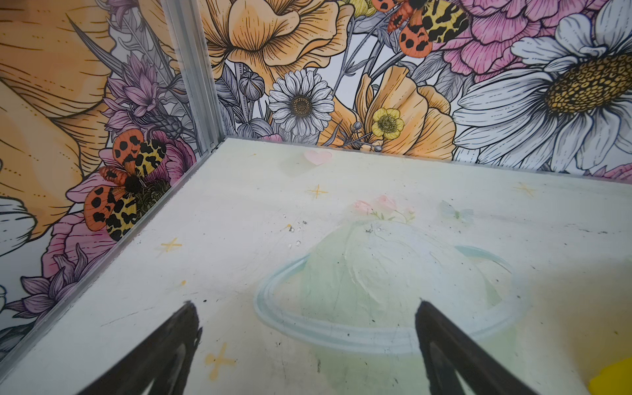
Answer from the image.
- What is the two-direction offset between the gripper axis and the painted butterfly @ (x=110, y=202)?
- 26.7 centimeters to the left, 6.1 centimeters down
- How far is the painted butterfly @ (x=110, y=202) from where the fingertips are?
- Around 34.3 centimeters
